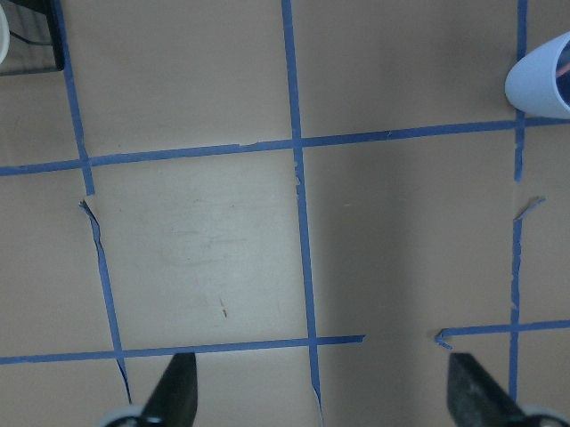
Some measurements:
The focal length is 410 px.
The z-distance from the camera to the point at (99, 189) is 47.3 cm.
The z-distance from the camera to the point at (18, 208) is 48.1 cm.
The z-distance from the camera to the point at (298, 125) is 45.1 cm.
